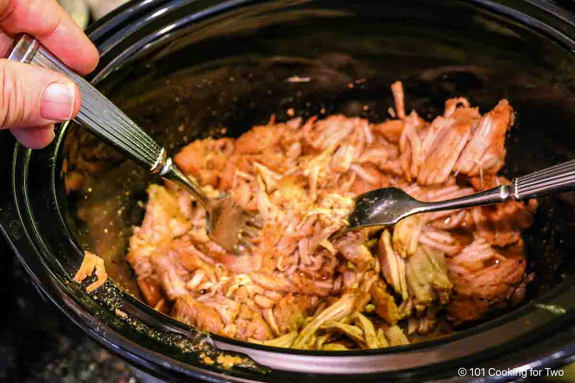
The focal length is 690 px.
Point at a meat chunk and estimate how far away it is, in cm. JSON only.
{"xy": [446, 143], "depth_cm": 37.3}
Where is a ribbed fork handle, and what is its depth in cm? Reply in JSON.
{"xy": [97, 109], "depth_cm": 30.4}
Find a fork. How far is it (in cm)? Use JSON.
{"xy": [146, 151], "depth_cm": 32.2}
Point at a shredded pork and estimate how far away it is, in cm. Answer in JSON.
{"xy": [317, 208], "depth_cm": 37.2}
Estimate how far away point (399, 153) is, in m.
0.39
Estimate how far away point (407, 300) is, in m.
0.34
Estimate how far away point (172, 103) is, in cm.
38.5
